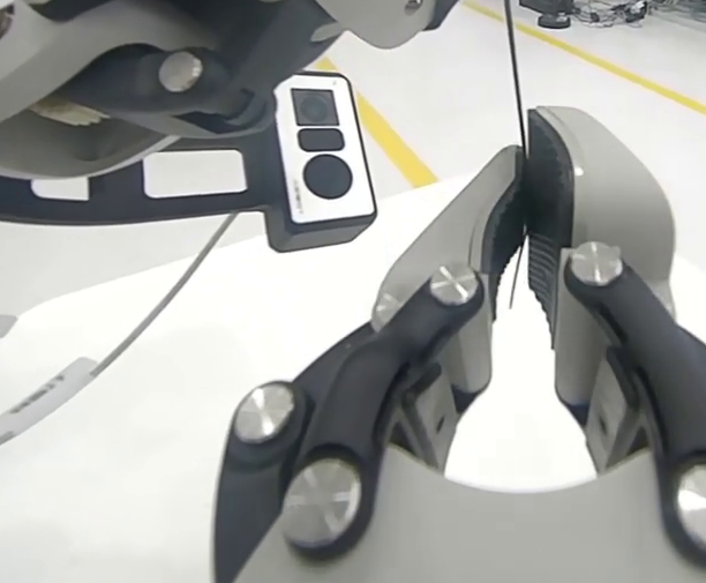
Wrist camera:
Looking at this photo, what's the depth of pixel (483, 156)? Approx. 2.01 metres
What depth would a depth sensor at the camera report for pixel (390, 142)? Approx. 2.18 metres
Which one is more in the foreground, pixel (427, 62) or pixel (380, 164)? Pixel (380, 164)
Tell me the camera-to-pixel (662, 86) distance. Approx. 2.32 metres
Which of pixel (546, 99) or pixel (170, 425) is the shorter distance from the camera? Pixel (170, 425)
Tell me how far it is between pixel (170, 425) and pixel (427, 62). Approx. 2.80 metres
